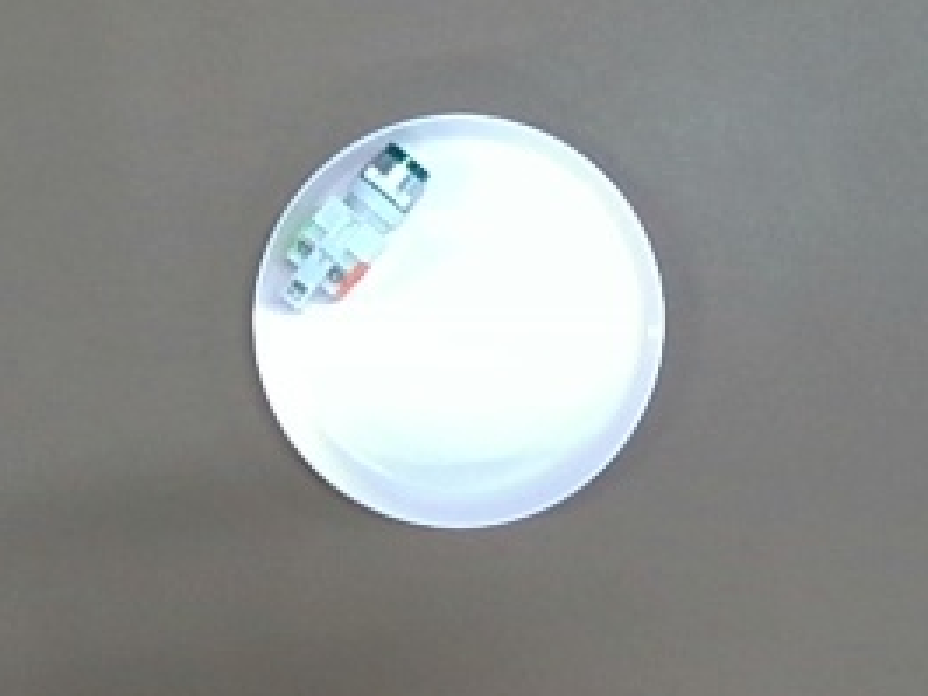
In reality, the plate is 185 millimeters wide.
